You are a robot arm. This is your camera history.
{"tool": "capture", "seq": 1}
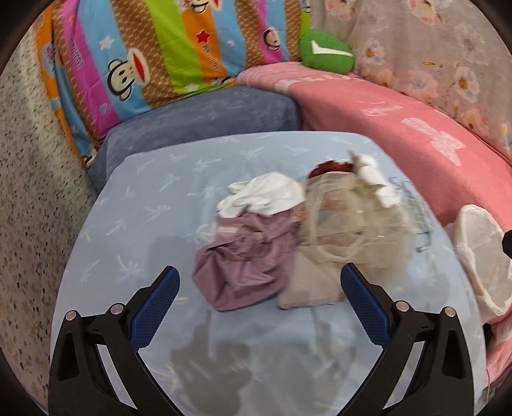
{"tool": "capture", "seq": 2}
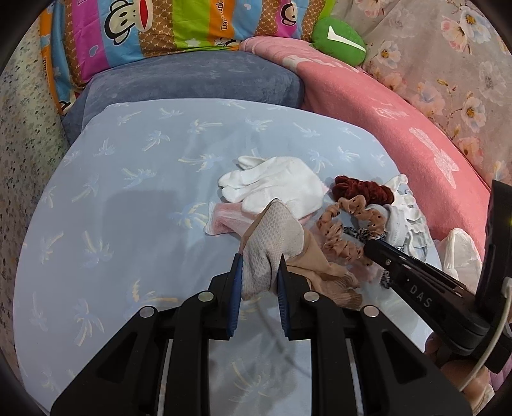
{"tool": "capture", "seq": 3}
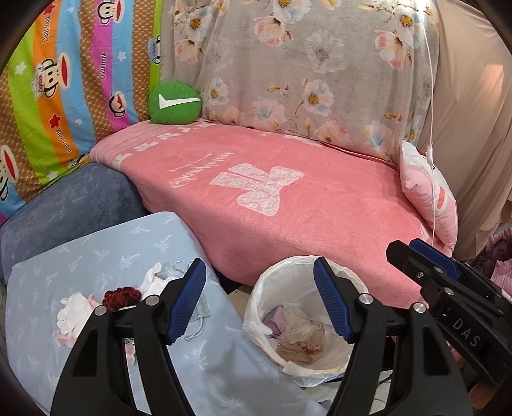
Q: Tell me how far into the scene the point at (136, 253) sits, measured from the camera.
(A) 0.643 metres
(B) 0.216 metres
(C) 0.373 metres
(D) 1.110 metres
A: C
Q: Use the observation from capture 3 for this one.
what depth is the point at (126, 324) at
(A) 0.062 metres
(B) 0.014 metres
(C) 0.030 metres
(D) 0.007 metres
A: A
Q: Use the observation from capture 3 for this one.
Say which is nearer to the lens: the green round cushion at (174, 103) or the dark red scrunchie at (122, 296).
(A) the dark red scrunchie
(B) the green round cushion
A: A
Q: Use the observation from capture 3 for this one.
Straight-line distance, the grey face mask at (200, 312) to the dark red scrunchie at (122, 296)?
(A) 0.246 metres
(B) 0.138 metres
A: B
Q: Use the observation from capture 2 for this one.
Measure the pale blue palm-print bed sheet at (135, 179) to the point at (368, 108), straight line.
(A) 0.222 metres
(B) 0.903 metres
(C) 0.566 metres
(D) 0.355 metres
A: C
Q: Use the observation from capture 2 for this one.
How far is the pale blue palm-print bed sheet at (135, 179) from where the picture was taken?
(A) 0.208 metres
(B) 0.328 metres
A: A
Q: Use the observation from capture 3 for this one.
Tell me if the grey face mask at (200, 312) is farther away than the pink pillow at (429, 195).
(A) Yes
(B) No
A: B
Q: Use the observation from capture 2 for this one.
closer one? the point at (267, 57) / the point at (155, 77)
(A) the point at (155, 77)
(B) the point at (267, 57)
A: A
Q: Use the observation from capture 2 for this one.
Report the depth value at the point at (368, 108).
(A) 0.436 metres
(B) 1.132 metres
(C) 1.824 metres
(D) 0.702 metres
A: A
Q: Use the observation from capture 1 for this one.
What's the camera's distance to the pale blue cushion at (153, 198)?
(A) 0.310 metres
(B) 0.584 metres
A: A
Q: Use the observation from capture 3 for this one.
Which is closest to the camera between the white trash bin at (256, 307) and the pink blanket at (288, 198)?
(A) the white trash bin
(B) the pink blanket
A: A
